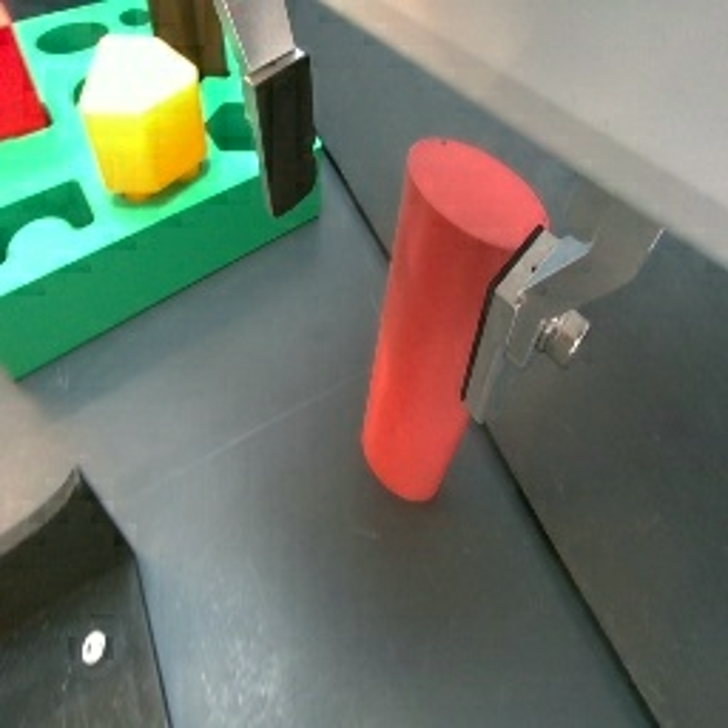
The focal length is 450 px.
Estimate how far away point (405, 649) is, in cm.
22.5
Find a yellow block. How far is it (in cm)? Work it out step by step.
Position in the image: (140, 106)
Opposite edges: (84, 121), (200, 107)
Span in the image = √((200 − 84)² + (121 − 107)²) = 117 px
True span ≈ 6.3 cm
Distance from the camera = focal length × true span ÷ span in the image = 450 × 6.3 ÷ 117 = 24.2 cm
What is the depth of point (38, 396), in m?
0.267
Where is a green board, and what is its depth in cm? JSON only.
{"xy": [78, 260], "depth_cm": 25.4}
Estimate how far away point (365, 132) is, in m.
0.367
